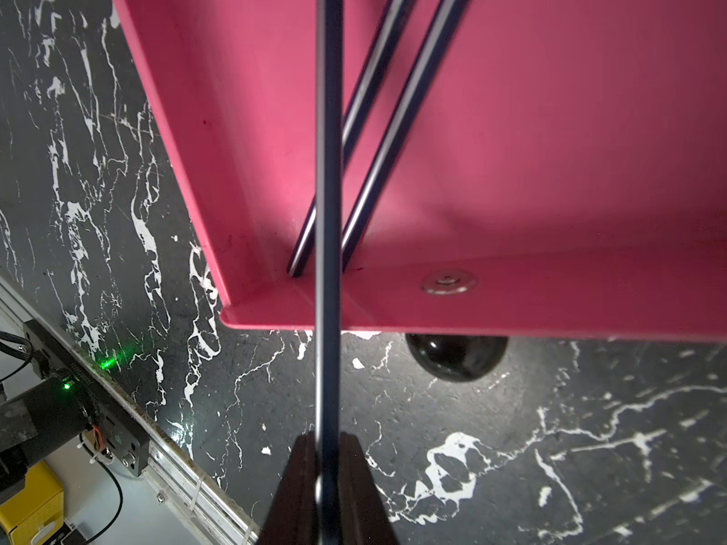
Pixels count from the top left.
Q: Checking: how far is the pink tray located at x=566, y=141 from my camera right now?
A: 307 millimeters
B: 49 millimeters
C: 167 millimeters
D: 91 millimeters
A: D
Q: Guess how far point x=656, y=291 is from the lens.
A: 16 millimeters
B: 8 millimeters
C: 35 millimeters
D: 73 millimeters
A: D
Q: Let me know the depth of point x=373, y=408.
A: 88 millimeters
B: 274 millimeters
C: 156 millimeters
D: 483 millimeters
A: C
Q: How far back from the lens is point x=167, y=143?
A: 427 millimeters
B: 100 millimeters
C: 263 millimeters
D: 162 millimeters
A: B
